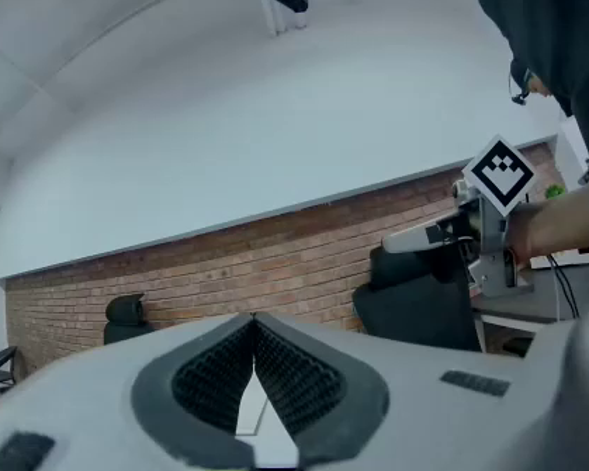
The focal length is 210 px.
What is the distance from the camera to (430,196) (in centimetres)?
109.6

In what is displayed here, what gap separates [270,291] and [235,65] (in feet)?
4.82

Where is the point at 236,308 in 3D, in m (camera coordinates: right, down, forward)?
(-0.283, 0.380, 1.038)

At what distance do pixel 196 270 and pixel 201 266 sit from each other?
0.137 ft

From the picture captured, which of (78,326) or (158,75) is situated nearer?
(78,326)

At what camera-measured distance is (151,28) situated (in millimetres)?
991

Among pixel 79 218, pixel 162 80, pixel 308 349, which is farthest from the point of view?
pixel 162 80

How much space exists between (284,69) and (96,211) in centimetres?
156.3

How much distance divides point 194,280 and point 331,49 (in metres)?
1.69

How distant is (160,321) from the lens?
103.2 cm

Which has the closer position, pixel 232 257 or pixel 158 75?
pixel 232 257

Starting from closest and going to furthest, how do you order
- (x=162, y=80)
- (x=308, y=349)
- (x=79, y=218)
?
1. (x=308, y=349)
2. (x=79, y=218)
3. (x=162, y=80)

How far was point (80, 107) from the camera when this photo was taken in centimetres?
120.9

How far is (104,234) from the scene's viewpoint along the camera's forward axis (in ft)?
3.23

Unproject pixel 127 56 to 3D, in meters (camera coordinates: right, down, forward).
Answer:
(-1.417, -1.583, 1.105)

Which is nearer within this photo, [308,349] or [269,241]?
[308,349]

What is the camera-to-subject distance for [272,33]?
117.2cm

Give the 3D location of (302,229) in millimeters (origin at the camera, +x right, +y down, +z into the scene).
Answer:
(44, -28, 1096)

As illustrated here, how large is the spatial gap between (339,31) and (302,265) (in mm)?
1623

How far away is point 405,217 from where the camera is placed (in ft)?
3.56

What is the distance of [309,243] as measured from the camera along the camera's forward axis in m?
1.08

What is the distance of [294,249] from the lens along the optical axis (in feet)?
3.54

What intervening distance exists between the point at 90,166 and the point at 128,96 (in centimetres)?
67.8
